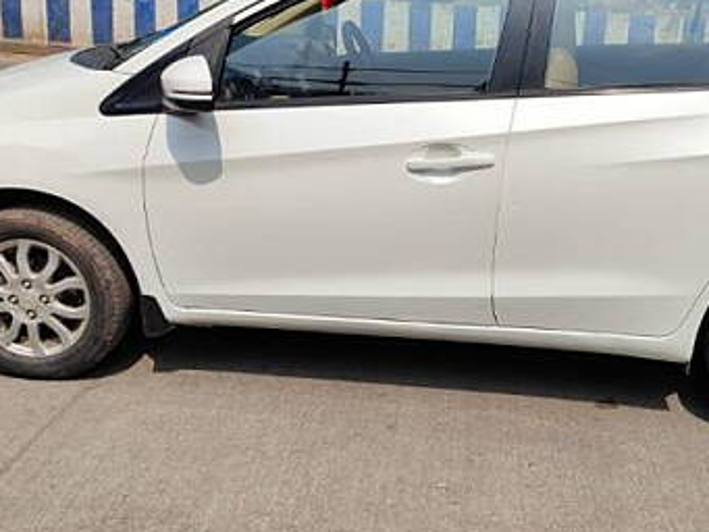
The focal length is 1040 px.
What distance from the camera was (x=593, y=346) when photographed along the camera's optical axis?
3665mm

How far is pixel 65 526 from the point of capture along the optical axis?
123 inches

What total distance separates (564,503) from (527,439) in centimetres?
42

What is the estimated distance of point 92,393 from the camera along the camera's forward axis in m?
3.97

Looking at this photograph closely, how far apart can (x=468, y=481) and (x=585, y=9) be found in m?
1.64

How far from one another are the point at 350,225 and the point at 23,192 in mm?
1225

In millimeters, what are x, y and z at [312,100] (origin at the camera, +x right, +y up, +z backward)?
(-144, 578, -3611)

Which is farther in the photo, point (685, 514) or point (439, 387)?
point (439, 387)

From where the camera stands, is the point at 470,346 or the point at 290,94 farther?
the point at 470,346

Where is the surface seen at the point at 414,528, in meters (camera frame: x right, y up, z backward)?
(0.18, -0.77, -3.10)

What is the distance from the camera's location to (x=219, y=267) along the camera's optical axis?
12.5 ft

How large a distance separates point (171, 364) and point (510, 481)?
153 centimetres

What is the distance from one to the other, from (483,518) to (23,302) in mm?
1916

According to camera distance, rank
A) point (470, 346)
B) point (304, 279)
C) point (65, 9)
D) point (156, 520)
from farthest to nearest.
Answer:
point (65, 9) > point (470, 346) > point (304, 279) > point (156, 520)

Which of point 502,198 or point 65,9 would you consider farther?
point 65,9

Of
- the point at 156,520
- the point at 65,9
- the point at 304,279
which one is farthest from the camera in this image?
the point at 65,9

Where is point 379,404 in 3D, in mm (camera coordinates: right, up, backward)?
(96, -510, -3888)

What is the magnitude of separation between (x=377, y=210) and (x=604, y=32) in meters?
1.00

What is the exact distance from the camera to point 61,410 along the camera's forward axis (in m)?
3.84

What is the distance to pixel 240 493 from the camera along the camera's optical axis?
3.29m

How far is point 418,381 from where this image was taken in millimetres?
4084

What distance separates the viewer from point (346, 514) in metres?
3.18

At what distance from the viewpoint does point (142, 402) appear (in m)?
3.90
